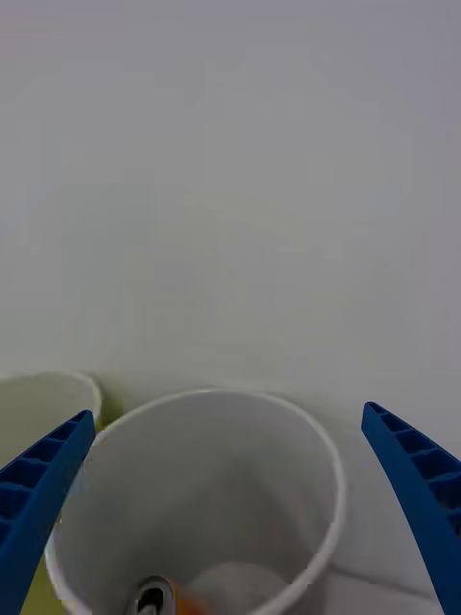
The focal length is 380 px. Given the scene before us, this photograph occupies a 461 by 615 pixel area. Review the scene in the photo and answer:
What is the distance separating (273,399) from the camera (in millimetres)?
336

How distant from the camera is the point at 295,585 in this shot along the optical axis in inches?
7.63

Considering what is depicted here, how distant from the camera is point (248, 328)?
32.6 centimetres

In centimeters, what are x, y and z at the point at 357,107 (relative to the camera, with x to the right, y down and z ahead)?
(8.4, -13.0, 23.8)

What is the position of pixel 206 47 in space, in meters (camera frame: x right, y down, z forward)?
(-0.014, -0.183, 0.259)

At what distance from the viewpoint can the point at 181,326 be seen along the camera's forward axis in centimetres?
35.2

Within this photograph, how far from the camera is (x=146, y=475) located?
13.56 inches

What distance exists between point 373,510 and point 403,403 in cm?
13.5

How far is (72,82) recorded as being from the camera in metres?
0.303

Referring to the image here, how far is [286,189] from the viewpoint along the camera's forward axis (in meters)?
0.272

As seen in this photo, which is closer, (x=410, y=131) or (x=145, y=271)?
(x=410, y=131)

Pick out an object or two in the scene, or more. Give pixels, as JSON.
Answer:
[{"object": "can", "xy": [157, 598]}]

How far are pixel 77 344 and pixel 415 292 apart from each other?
1.098 ft

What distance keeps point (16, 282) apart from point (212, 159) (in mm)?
261

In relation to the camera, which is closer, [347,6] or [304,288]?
[347,6]

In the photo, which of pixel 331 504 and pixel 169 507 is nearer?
pixel 331 504

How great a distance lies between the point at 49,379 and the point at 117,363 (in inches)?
3.27

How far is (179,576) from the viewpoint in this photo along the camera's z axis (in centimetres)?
35.9
